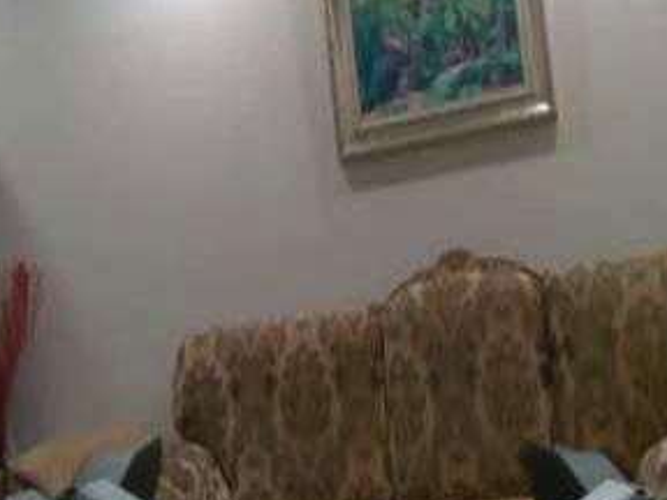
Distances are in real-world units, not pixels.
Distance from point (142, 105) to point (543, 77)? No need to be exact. 5ft.
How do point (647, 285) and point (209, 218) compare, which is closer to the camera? Point (647, 285).
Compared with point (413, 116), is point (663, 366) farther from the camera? No.
